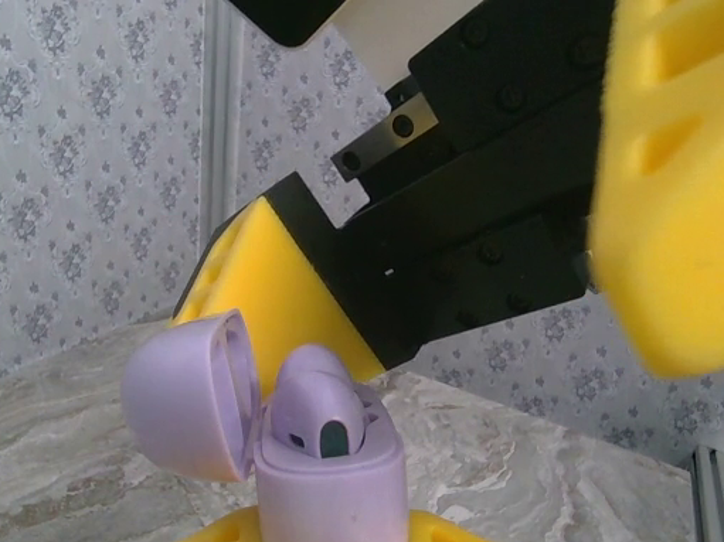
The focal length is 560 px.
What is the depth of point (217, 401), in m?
0.07
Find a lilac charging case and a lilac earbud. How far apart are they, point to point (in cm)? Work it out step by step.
Lilac charging case: at (323, 449), depth ≈ 6.9 cm
Lilac earbud: at (316, 406), depth ≈ 7.0 cm
Offset across the image ≈ 0.5 cm
Depth offset = 7.0 − 6.9 = 0.1 cm
Straight-line distance = √(offset across the image² + depth offset²) = √(0.5² + 0.1²) = 0.5 cm
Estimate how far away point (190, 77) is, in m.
0.78
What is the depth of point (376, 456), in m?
0.07
